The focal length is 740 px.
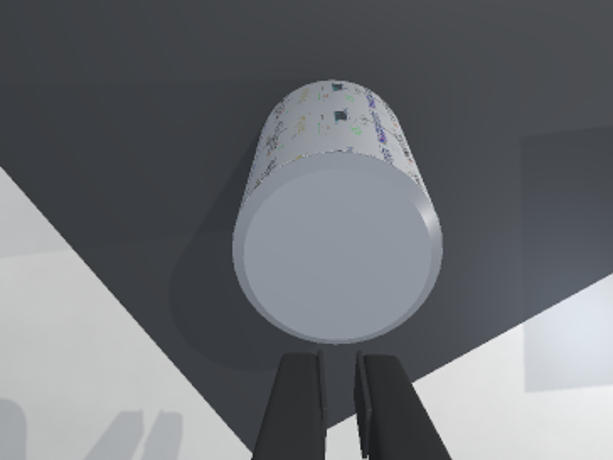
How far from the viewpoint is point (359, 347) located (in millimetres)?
381

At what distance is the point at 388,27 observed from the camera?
0.321 metres

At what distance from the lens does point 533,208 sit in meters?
0.351

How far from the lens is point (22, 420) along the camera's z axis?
0.403 meters

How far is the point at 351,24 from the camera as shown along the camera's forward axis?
1.053 ft

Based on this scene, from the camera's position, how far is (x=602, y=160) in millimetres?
342

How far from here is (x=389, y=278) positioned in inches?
9.10

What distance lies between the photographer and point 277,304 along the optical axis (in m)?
0.235
